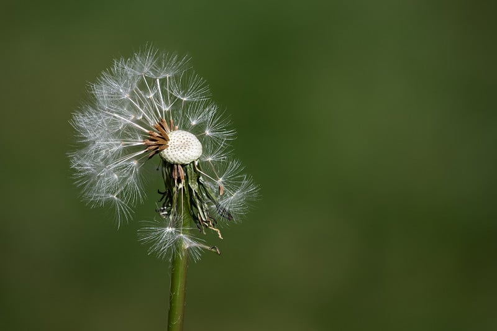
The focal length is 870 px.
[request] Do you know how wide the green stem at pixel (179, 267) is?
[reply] 0.4 cm
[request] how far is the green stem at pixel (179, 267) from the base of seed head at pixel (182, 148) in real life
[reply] 2.7 cm
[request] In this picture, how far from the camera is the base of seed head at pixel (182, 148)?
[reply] 19.6 cm
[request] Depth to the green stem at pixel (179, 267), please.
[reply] 19.4 cm
